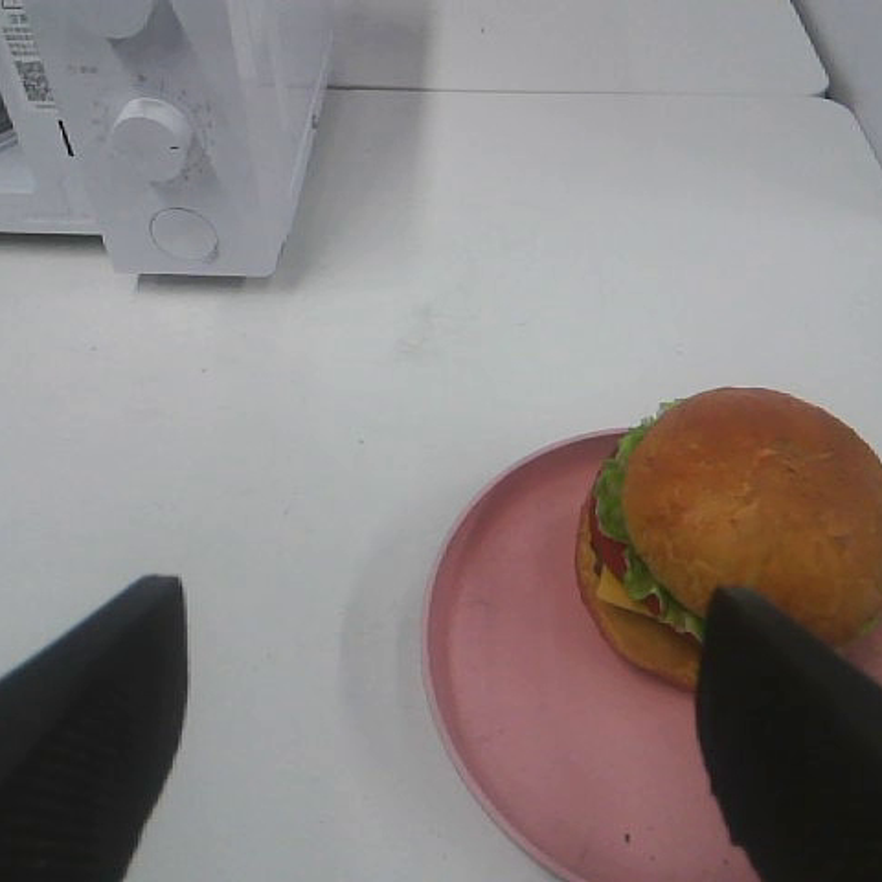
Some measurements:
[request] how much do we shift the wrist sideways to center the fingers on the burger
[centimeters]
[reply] Maybe 10.6 cm right.
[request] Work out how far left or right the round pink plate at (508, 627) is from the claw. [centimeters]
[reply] Something like 2.8 cm right.
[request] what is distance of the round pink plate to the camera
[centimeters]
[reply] Looks like 38.5 cm.
